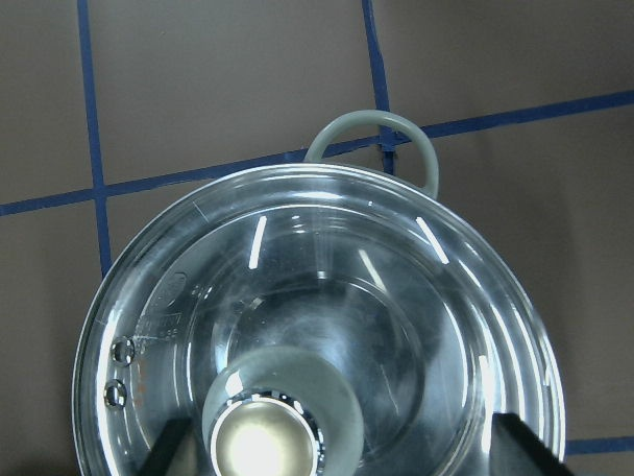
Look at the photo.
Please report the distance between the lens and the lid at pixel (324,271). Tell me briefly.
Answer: Looks like 31.5 centimeters.
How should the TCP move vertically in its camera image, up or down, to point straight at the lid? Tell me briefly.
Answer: Go up.
